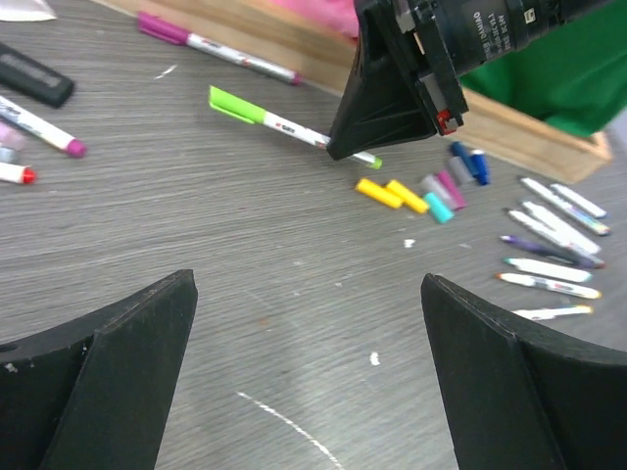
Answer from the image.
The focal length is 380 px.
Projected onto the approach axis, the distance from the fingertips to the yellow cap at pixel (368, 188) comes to 6.1 inches.
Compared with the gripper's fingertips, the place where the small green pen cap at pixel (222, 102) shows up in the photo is higher.
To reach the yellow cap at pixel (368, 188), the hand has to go right.
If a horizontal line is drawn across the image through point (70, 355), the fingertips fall above it.
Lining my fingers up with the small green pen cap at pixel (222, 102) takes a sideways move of 2.4 inches to the left.
